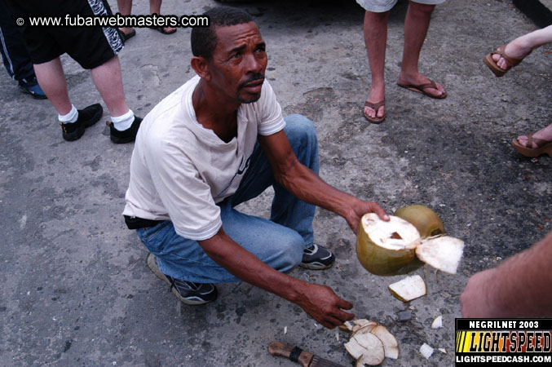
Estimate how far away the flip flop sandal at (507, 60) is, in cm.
260.0
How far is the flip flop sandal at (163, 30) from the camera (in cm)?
380.0
